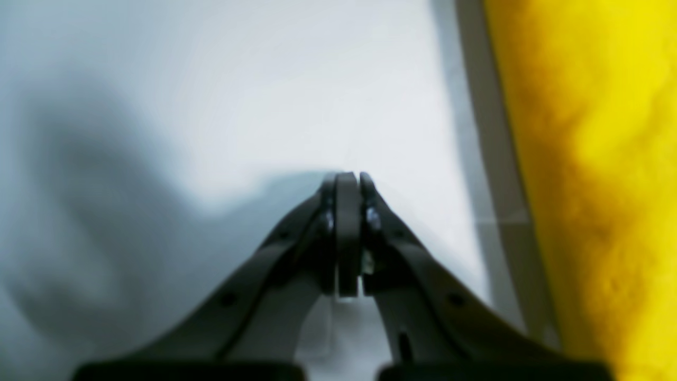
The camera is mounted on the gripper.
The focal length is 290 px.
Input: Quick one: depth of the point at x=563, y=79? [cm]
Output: ~10.4 cm.
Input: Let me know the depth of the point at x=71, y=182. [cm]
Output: ~12.4 cm.
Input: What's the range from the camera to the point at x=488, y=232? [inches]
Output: ~4.9 in.
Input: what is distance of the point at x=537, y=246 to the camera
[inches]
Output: ~4.8 in.
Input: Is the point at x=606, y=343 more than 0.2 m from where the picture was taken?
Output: No.
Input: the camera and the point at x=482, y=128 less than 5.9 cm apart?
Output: No.
